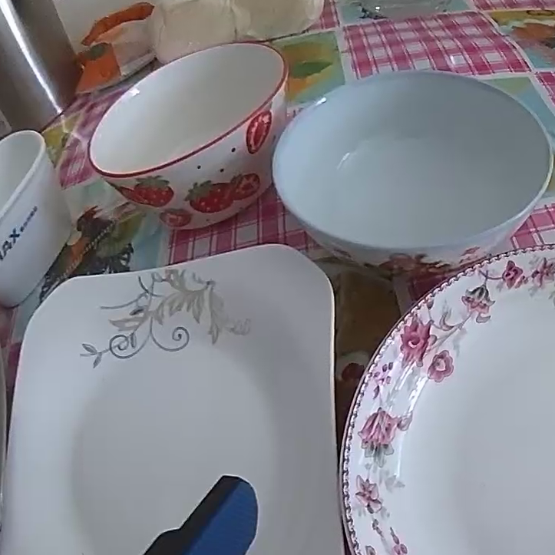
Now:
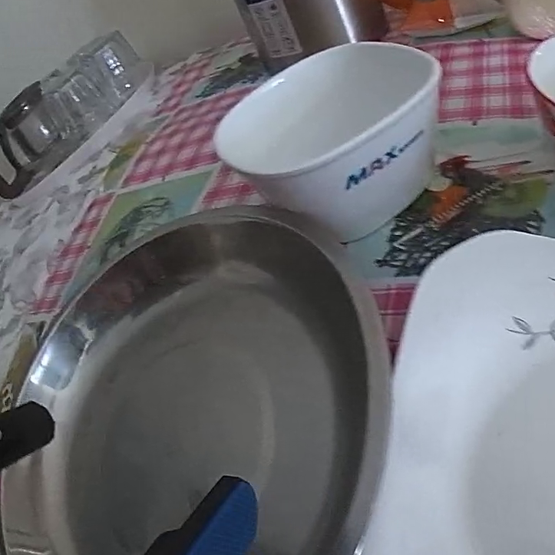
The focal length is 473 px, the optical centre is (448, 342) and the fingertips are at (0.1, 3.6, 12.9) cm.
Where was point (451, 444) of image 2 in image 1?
[56, 454]
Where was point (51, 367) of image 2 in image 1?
out of view
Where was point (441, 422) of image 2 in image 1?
[46, 441]
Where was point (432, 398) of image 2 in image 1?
[38, 422]
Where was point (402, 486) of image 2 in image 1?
[26, 496]
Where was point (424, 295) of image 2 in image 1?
[25, 346]
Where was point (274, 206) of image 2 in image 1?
out of view
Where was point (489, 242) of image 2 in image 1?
[60, 291]
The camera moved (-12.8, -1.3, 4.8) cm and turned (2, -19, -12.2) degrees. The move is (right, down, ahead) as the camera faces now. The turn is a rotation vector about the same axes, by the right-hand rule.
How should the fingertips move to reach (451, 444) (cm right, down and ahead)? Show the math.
In image 1: (56, 454)
Lens distortion: too large to triangulate
Depth by eye ~ 16.0 cm
Right of the camera = (x - centre x) * depth / focal length = (451 - 448) * 16.0 / 473 = 0.1 cm
Down from the camera = (y - centre y) * depth / focal length = (444 - 342) * 16.0 / 473 = 3.5 cm
Offset = (right, down, depth) - fingertips = (0.1, 3.5, 16.0) - (0.1, 3.6, 12.9) = (0.0, -0.1, 3.1) cm
If I closed now, would that point be between the fingertips? no
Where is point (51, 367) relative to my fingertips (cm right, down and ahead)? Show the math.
In image 1: out of view, so can't triangulate
Depth by eye ~ 20.0 cm
Right of the camera ~ -22.8 cm
Down from the camera ~ 1.4 cm
Offset = (right, down, depth) - fingertips = (-22.8, 1.4, 20.0) - (0.1, 3.6, 12.9) = (-22.9, -2.2, 7.1) cm
If I closed now, would that point be between the fingertips? no
